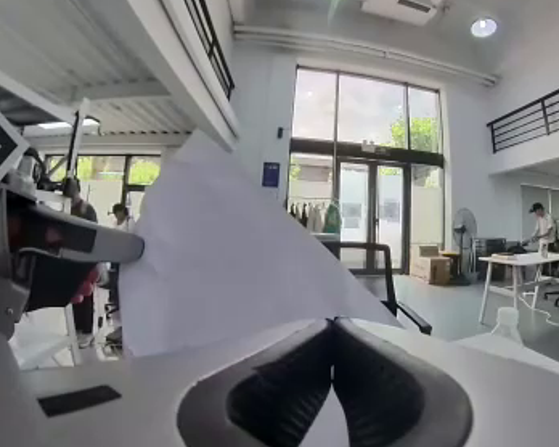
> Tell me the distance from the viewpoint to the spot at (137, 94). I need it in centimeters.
307.0 cm
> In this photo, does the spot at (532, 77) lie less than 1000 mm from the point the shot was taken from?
no
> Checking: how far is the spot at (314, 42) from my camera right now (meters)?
4.657 m
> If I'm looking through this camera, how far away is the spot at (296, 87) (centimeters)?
512.1 cm
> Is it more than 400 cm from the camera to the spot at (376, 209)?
yes
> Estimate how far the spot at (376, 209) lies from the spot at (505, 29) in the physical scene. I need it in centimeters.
638.6 cm
